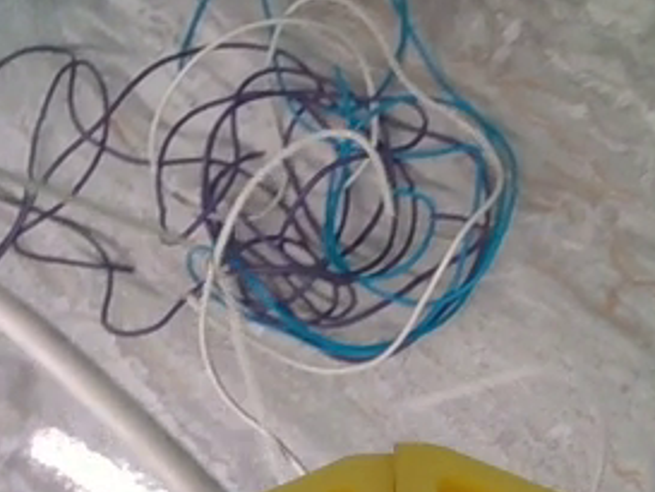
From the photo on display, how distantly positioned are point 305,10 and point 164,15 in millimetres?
56

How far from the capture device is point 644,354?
0.965ft

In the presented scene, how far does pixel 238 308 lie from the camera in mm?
334

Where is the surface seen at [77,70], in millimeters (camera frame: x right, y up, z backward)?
(-96, 68, -361)

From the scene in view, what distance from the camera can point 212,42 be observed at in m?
0.345

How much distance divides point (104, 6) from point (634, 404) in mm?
240

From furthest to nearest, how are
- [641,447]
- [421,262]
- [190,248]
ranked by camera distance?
[190,248], [421,262], [641,447]

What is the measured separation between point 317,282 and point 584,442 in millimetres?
101

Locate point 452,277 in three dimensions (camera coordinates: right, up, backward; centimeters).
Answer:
(4.2, -1.0, -31.2)

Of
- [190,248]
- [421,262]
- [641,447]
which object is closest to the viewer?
[641,447]

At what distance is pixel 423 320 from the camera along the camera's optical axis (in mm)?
312

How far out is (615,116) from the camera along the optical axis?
0.301 metres

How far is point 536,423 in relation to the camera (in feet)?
0.992

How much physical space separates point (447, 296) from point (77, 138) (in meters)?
0.154

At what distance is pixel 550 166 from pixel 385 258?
0.205ft

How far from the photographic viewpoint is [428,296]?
1.024 ft

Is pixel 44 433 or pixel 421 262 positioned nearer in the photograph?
pixel 421 262

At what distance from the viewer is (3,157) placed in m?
0.367

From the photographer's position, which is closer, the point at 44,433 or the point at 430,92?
the point at 430,92

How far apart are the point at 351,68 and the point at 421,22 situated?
29mm

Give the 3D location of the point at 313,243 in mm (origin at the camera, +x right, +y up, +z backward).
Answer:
(-5, 1, -327)

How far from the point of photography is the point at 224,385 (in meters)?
0.334
